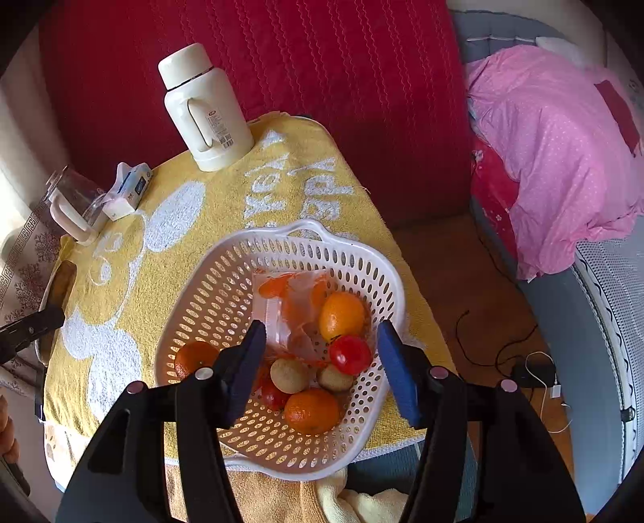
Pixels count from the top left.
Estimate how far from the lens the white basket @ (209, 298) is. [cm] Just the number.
20.2
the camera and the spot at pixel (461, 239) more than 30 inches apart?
Yes
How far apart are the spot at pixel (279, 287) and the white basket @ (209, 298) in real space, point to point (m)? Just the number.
0.069
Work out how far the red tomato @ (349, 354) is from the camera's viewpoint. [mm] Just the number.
164
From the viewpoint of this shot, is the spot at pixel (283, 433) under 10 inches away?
Yes
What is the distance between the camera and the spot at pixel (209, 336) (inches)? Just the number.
7.9
